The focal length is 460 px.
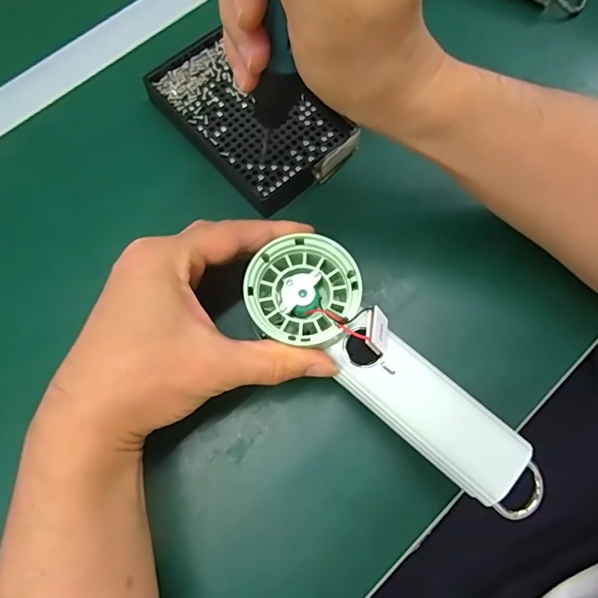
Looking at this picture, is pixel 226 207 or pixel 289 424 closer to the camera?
pixel 289 424

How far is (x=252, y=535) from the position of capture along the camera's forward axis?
0.868 feet

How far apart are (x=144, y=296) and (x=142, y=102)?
21.3 centimetres

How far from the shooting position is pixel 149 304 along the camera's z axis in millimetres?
211

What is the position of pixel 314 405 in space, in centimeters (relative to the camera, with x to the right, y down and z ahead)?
(0.9, 6.5, 28.1)

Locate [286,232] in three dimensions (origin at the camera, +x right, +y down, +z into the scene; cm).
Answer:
(-0.7, -3.7, 25.6)

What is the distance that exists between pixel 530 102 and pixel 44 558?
0.963 ft

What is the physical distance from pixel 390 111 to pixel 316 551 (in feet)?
0.783

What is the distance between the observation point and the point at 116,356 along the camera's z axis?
20.5cm

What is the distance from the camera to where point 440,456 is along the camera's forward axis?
0.778 ft

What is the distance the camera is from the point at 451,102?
0.214 metres

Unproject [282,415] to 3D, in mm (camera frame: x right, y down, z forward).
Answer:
(-10, 71, 281)

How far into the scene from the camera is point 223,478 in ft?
0.886

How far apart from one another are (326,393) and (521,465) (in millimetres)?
110

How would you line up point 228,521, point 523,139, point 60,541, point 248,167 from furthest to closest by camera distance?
point 248,167 → point 228,521 → point 523,139 → point 60,541

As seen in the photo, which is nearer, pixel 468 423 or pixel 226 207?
pixel 468 423

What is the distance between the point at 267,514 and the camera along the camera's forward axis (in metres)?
0.268

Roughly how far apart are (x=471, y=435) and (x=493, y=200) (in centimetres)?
13.0

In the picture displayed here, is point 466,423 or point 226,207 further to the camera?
point 226,207

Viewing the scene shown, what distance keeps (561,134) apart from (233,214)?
204mm

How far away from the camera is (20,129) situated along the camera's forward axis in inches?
13.49

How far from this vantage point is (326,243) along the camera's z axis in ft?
0.834

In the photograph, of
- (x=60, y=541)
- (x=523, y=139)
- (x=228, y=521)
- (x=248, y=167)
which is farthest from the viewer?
(x=248, y=167)
